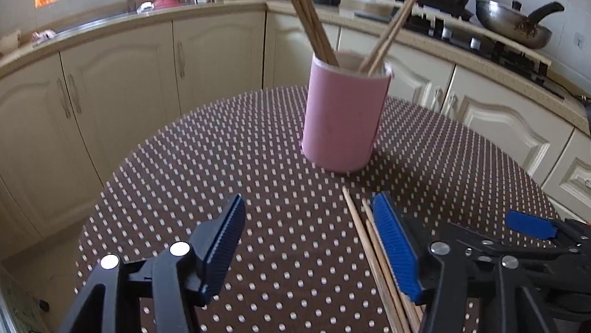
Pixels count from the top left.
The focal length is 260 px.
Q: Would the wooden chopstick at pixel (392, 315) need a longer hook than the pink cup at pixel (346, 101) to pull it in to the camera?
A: No.
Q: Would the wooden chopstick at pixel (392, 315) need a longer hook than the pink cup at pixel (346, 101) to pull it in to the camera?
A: No.
